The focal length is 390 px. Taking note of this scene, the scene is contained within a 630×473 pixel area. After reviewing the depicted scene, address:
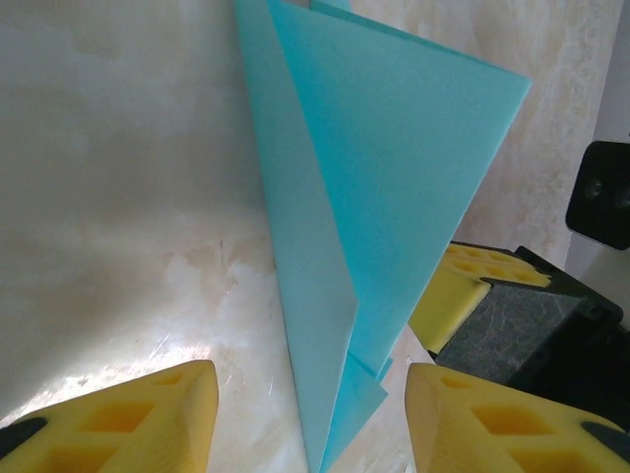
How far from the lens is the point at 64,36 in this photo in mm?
83

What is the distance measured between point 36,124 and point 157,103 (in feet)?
0.092

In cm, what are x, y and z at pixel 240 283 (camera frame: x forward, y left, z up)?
(13.2, 2.3, -1.5)

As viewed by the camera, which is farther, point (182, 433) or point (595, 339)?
point (595, 339)

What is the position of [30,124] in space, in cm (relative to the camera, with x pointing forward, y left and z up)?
(8.2, 5.9, 2.5)

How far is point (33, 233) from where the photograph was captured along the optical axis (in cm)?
8.6

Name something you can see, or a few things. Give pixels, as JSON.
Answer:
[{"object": "paper plane", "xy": [394, 177]}]

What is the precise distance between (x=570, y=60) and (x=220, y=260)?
440 millimetres

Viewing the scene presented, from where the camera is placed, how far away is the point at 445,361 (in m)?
0.143

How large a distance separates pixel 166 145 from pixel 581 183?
0.574 feet

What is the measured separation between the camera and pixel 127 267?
4.05 inches

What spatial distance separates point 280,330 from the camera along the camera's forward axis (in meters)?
0.151

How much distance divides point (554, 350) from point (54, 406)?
16.1cm

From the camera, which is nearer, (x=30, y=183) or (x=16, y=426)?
(x=16, y=426)

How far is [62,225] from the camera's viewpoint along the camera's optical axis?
0.294 feet

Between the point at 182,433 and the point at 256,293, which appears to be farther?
the point at 256,293

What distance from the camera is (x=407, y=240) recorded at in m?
0.107

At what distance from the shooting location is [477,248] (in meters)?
0.178
